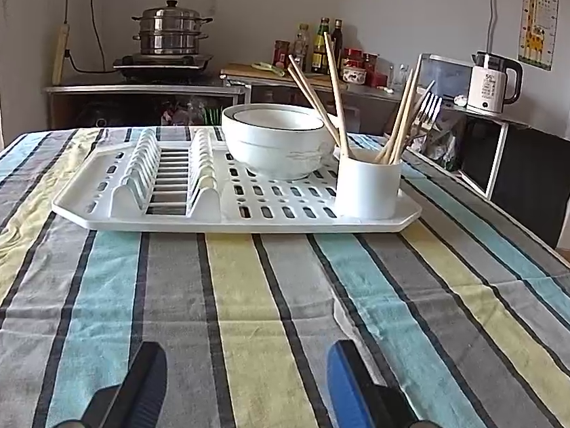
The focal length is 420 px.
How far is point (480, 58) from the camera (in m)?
1.279
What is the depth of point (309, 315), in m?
0.294
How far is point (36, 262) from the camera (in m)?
0.326
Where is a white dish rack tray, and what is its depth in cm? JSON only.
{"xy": [207, 188], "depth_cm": 38.7}
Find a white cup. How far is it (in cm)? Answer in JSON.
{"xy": [369, 185], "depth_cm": 40.6}
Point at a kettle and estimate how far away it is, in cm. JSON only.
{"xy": [489, 72], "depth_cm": 125.3}
